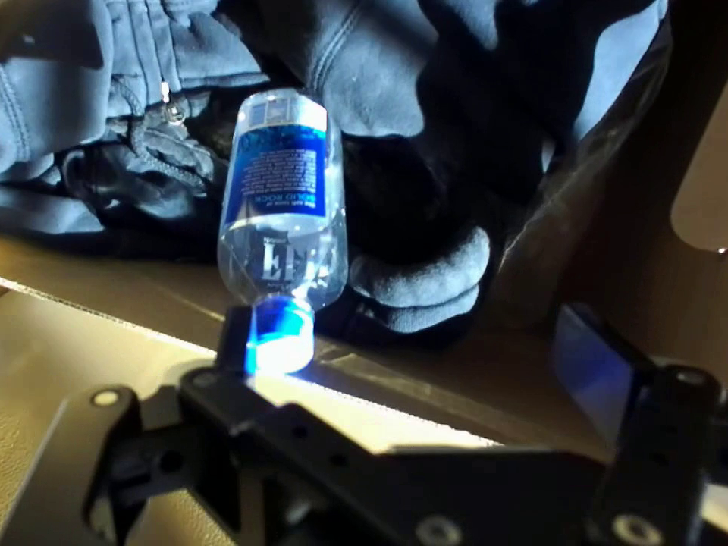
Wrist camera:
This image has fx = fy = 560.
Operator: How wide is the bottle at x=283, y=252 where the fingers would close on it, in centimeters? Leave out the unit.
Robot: 6.2
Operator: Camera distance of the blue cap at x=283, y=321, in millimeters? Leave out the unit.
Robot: 247
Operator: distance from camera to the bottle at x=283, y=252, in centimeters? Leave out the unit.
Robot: 26.5
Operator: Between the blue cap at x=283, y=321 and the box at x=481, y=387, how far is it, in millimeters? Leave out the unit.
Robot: 124
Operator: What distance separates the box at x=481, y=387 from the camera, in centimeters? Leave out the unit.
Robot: 29.9
